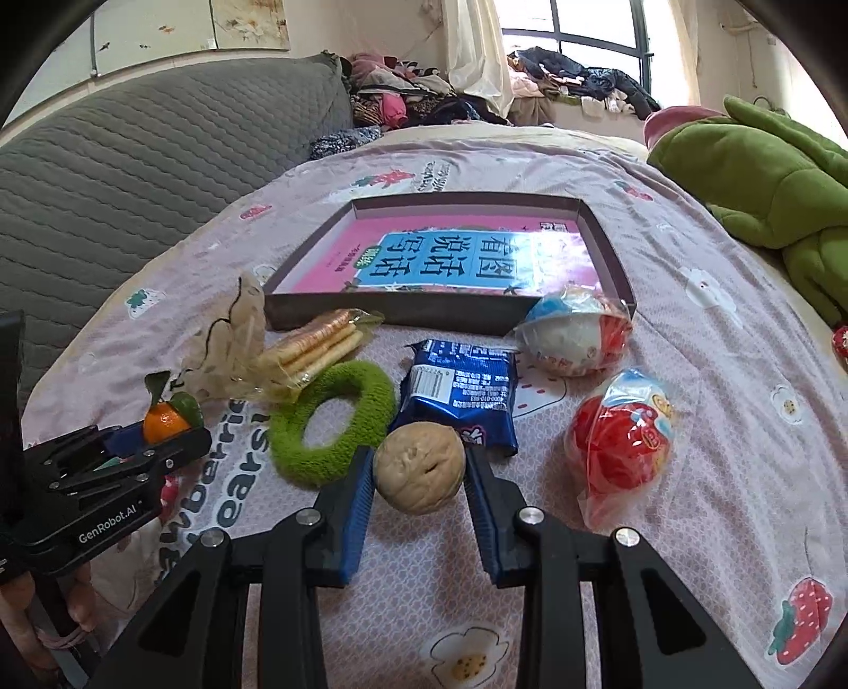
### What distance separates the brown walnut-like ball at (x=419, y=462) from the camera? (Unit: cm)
The depth is 9.9 cm.

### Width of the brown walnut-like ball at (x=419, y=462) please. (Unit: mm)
Something like 30 mm.

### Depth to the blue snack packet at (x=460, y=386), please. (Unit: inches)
It's roughly 6.2 in from the lens.

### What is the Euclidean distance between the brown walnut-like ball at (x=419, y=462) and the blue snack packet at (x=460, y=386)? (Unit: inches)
They're about 2.5 in apart.

